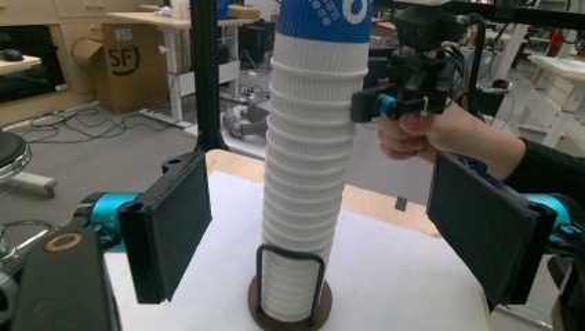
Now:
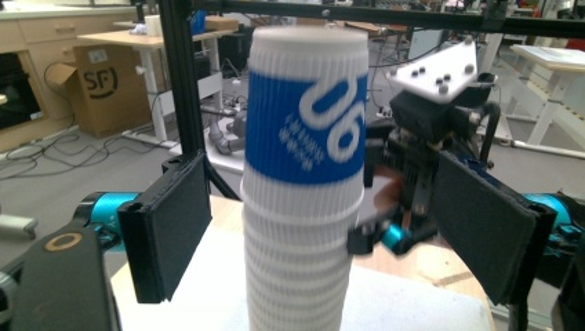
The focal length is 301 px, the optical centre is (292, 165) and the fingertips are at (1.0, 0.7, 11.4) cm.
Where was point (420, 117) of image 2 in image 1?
[417, 24]
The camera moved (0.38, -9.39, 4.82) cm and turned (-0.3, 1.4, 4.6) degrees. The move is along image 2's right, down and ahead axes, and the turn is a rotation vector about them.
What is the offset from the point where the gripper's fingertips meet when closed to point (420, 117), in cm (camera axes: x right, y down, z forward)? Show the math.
Same point in image 1: (417, 24)
Lens distortion: small
Without the rotation = (417, 24) rotated by (0.3, -1.4, -4.6) degrees = (397, 14)
Shift in y = 14 - 117 = -103 px
Pixels from centre = 14 - 165 = -151 px
Depth = (focal length × move down - pixels from centre × move ahead) / shift = (301 × (-9.39) - (-151) × 4.82) / (-103) = (-2826.39 - (-727.82)) / (-103) = -2098.57 / (-103) = 20.4 cm
Right of the camera = (x - centre x) × depth / focal length = (420 - 292) × 20.4 / 301 = 8.7 cm
Down from the camera = (y - centre y) × depth / focal length = (117 - 165) × 20.4 / 301 = -3.3 cm
Offset = (right, down, depth) - fingertips = (8.7, -3.3, 20.4) - (1.0, 0.7, 11.4) = (7.7, -4.0, 9.0) cm
Between the fingers? no
